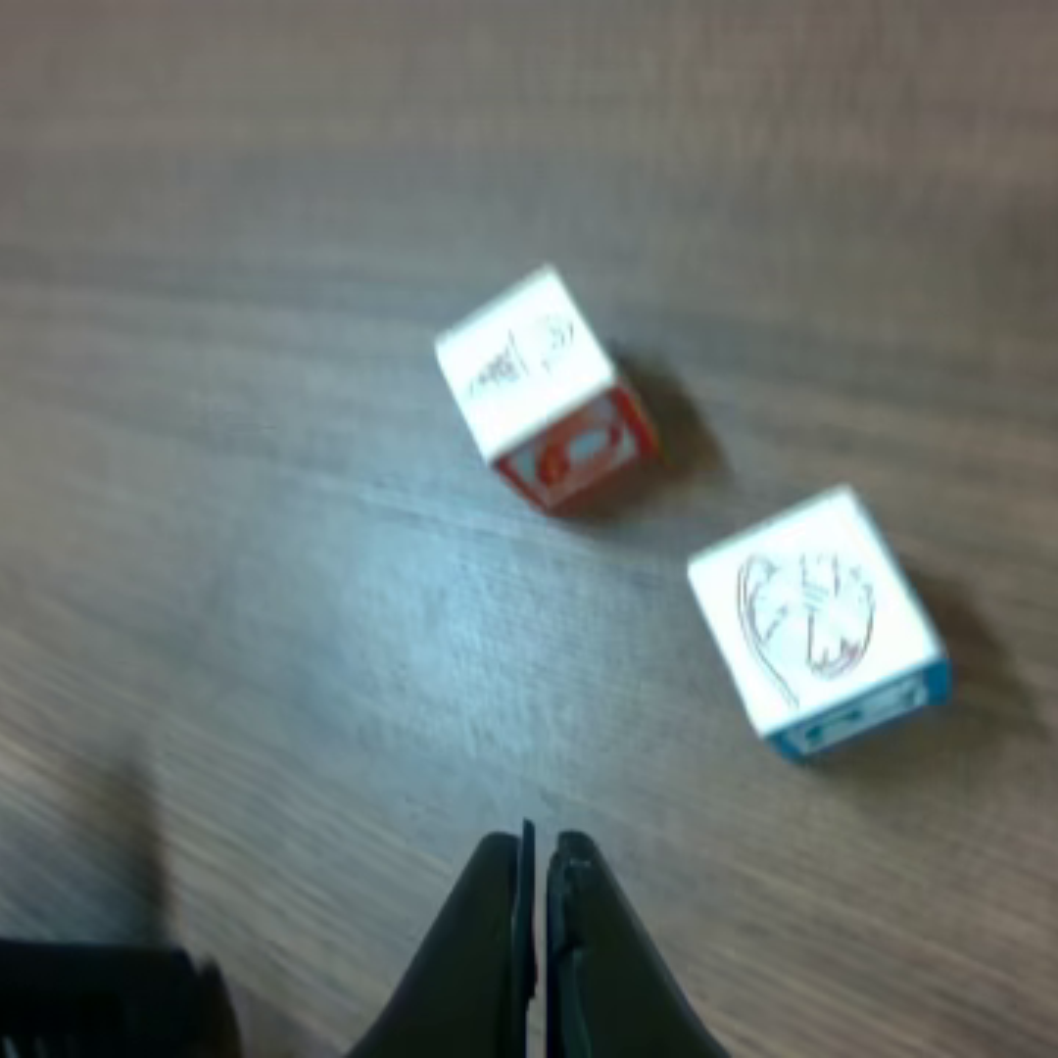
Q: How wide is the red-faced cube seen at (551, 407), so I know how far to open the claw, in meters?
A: About 0.028m across.
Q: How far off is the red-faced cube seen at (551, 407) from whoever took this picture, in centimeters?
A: I'd say 17.6cm.
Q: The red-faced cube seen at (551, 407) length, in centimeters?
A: Probably 4.2cm.
